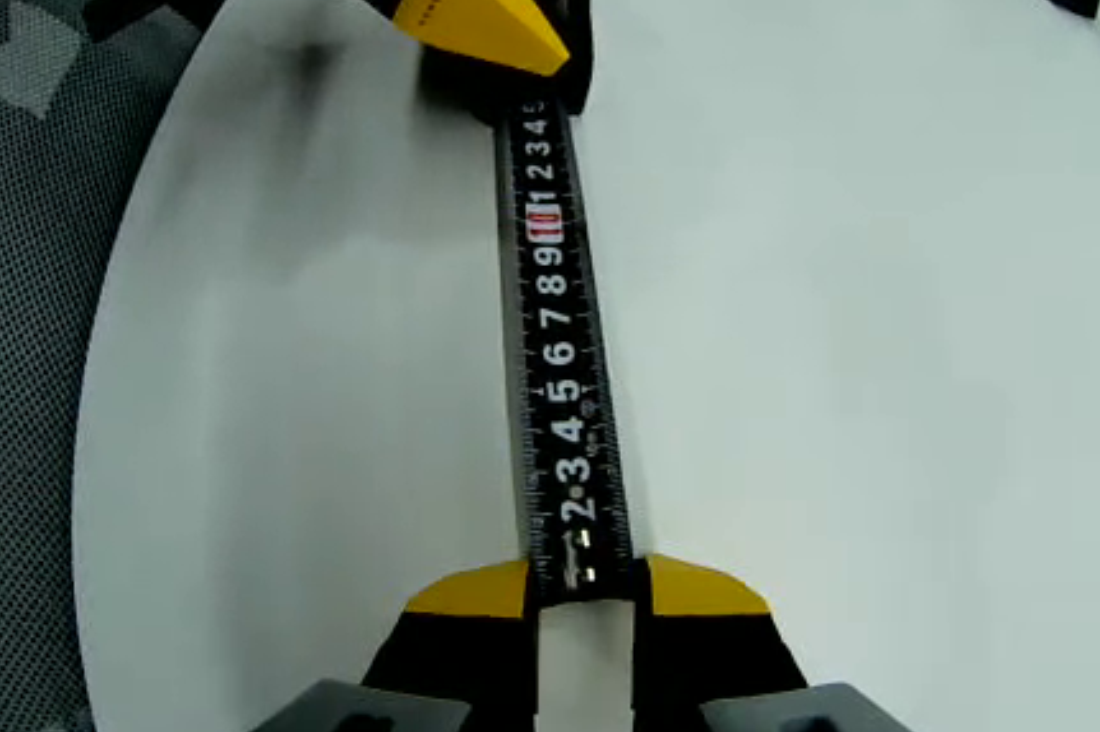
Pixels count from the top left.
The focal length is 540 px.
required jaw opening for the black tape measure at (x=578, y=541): 2 cm
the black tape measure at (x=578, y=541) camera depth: 11 cm
